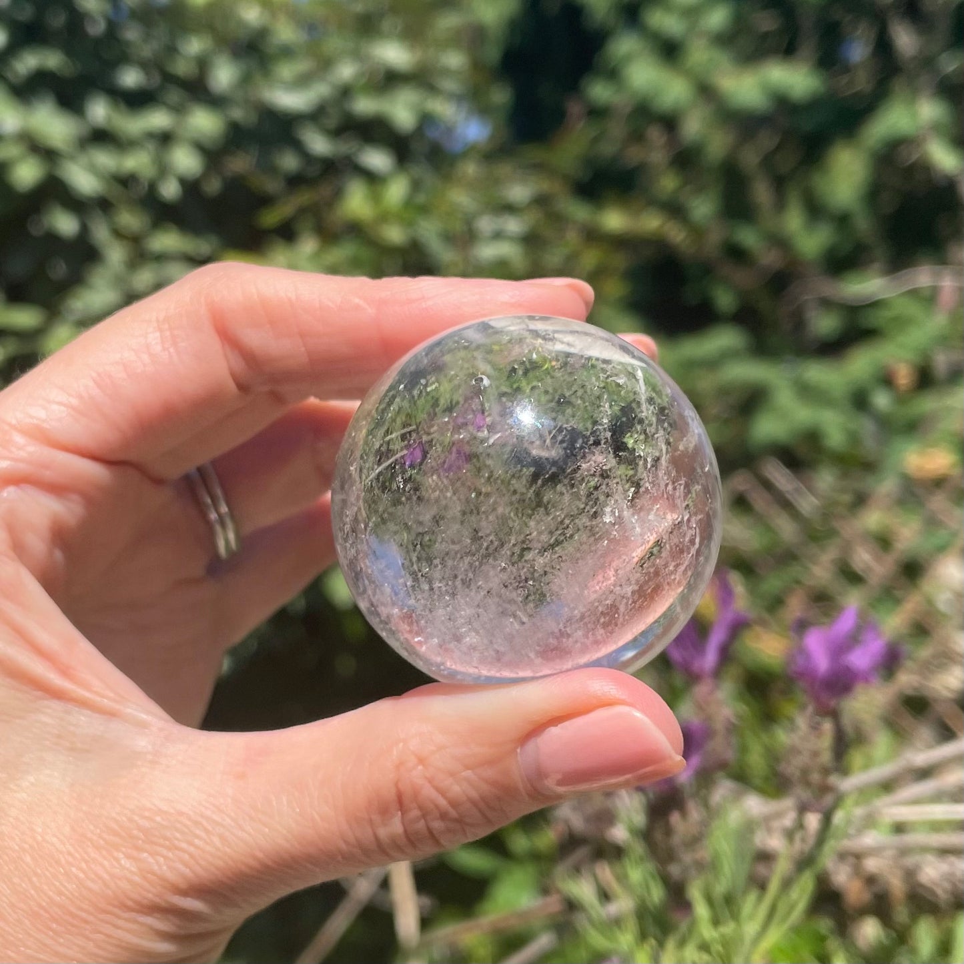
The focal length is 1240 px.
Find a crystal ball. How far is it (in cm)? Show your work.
Location: (526, 504)
Endpoints: (335, 512), (719, 495)
Size in pixels = √((719 - 335)² + (512 - 495)²) = 384 px
Actual size ≈ 4.1 cm
Depth = focal length · actual size / size in pixels = 1240 · 4.1 / 384 = 13.2 cm
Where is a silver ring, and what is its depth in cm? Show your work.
Location: (216, 510)
Endpoints: (199, 465), (232, 554)
Size in pixels = √((232 - 199)² + (554 - 465)²) = 95 px
Actual size ≈ 1.5 cm
Depth = focal length · actual size / size in pixels = 1240 · 1.5 / 95 = 19.6 cm
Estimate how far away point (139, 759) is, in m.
0.137
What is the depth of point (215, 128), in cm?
23.7
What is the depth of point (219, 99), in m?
0.246
